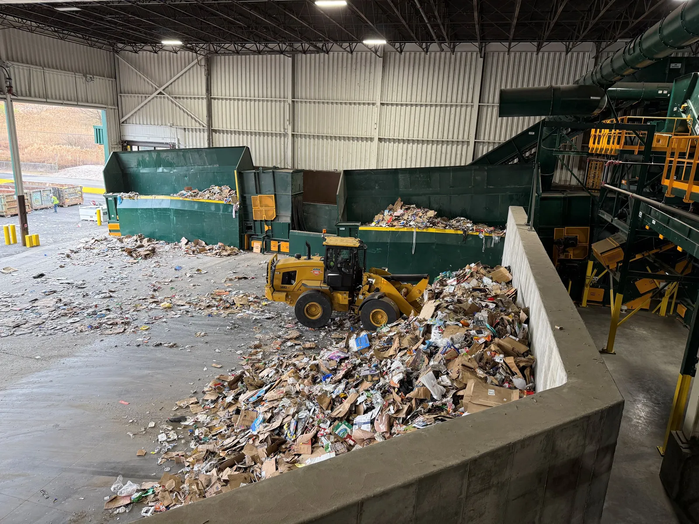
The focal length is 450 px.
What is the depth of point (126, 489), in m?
4.527
